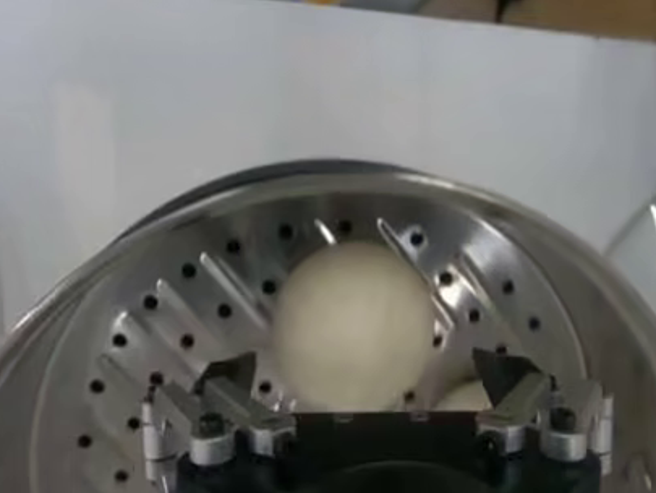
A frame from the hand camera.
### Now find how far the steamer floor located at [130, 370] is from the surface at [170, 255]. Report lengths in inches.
2.3 in

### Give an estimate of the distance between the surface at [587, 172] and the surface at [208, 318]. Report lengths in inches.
12.7 in

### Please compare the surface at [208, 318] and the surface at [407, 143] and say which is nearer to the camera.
The surface at [208, 318]

